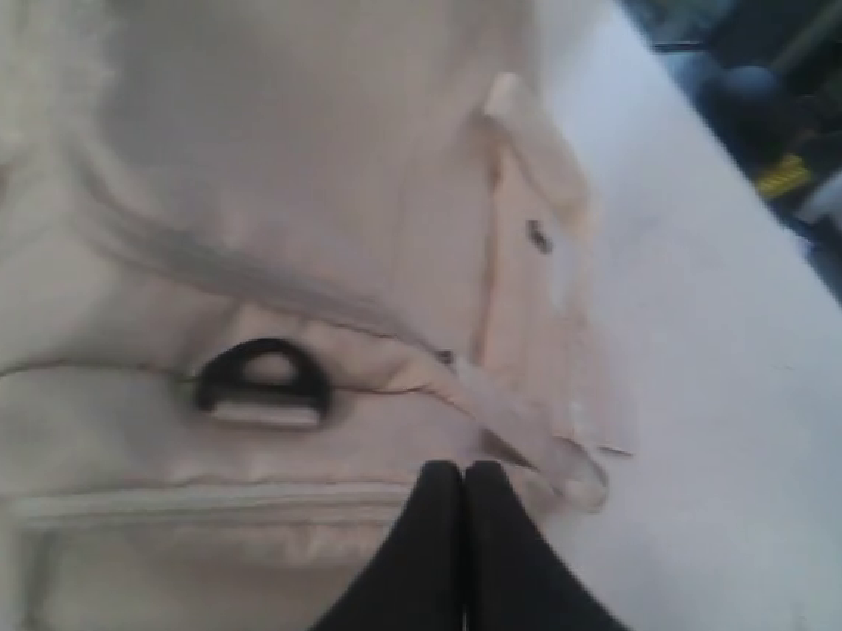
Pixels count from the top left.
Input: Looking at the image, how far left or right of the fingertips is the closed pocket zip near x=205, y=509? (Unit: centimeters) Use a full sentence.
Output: To line the gripper up with the closed pocket zip near x=205, y=509, it needs to move 8.7 centimeters left.
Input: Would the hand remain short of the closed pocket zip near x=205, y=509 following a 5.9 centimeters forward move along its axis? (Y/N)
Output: Y
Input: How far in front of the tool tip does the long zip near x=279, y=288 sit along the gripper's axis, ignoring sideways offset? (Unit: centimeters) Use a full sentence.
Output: The gripper's remaining advance to be level with the long zip near x=279, y=288 is 16.5 centimeters.
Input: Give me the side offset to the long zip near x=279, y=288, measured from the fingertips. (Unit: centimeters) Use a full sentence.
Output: The side offset from the fingertips to the long zip near x=279, y=288 works out to 6.8 centimeters left.
